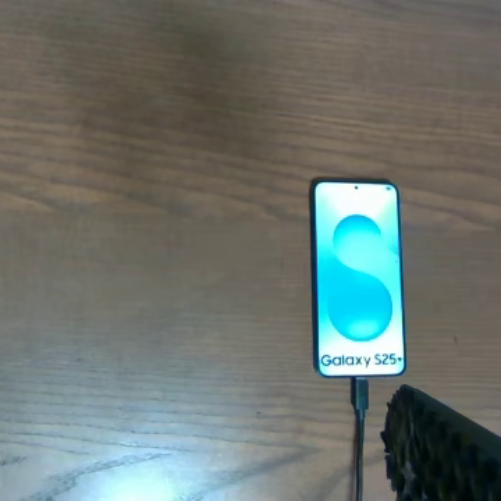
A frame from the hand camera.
**Question:** The phone, length end to end? Reply in plain English.
**Answer:** It measures roughly 158 mm.

